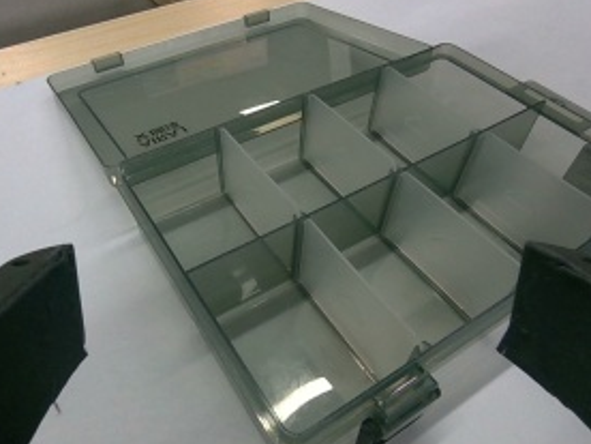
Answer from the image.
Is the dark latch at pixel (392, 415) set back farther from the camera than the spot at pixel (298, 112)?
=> no
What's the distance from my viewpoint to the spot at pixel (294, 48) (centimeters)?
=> about 33.6 centimeters
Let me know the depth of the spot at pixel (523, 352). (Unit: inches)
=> about 3.1 inches
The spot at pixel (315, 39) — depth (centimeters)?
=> about 34.6 centimeters
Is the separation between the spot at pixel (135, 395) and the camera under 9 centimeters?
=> no
